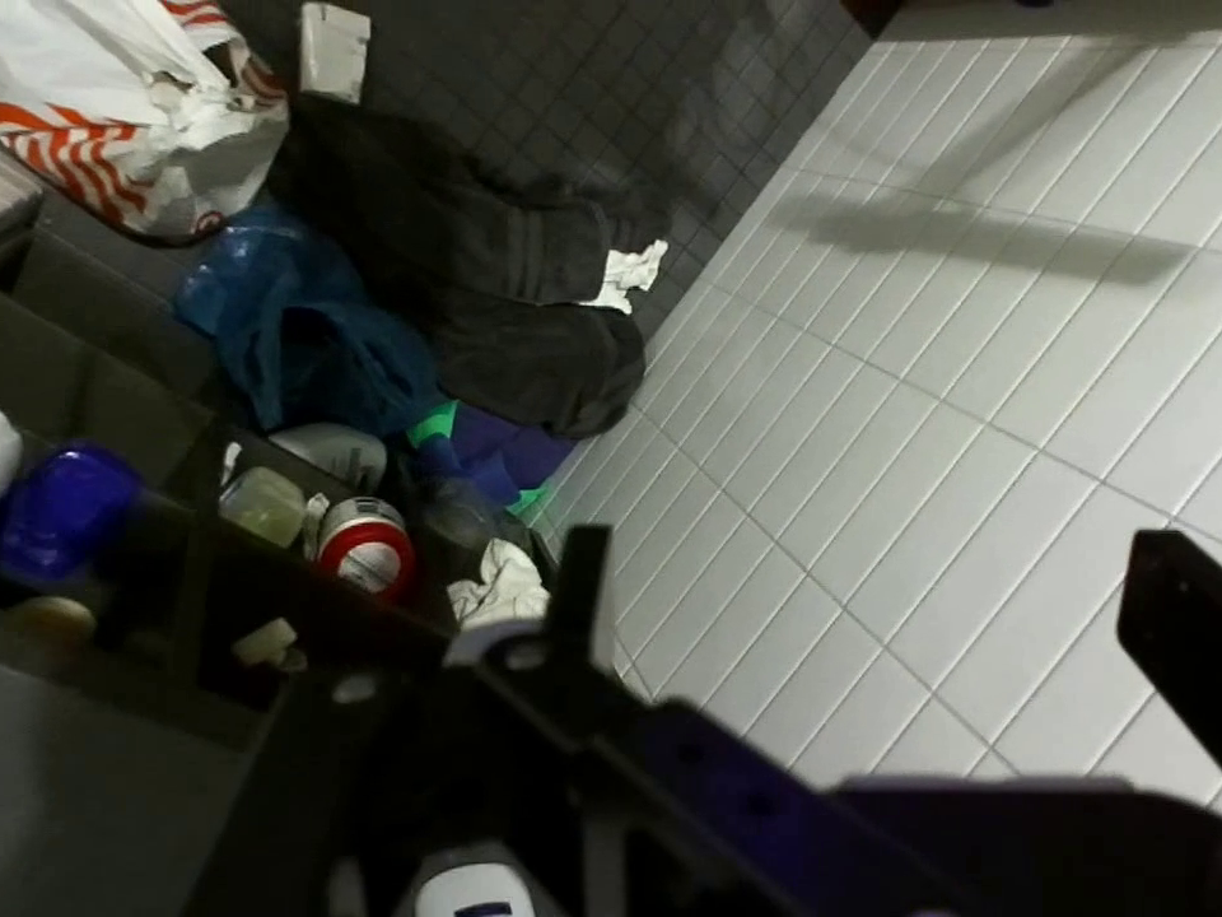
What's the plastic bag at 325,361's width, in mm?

Approximately 325 millimeters.

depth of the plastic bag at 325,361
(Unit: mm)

1196 millimeters.

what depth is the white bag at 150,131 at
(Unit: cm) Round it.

Depth: 105 centimeters.

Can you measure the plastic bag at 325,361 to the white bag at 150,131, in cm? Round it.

Around 31 centimeters.

